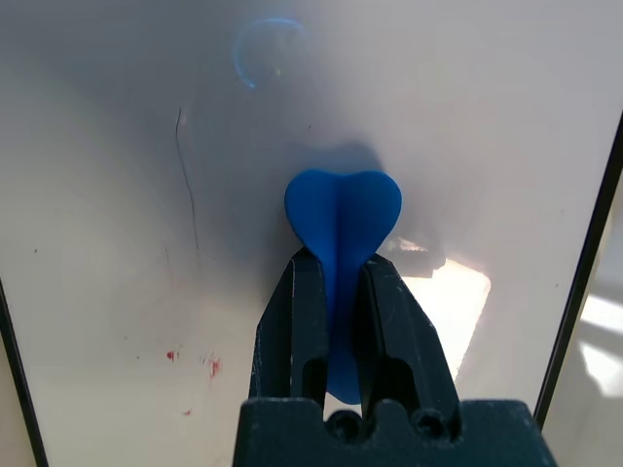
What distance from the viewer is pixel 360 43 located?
0.388ft

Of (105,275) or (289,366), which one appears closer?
(289,366)

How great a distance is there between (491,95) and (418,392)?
3.81 inches

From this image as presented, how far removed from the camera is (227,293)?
143 millimetres

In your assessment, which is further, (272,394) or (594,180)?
(594,180)

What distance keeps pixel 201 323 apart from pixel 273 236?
0.146 ft

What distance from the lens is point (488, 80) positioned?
120 millimetres

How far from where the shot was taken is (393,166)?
12.9cm

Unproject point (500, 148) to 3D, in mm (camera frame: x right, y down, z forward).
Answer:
(64, -28, 126)

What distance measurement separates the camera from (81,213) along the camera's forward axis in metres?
0.13

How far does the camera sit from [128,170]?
13.0 centimetres

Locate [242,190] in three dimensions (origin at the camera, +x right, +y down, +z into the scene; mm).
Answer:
(-22, -15, 132)

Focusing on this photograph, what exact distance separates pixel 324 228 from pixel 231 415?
0.10 m

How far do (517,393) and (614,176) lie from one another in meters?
0.09

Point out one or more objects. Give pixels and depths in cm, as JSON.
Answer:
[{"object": "blue eraser", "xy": [342, 218], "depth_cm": 11.0}]

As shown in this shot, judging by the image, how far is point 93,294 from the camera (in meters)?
0.14

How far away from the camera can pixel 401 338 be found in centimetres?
8.3

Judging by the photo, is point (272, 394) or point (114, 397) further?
point (114, 397)
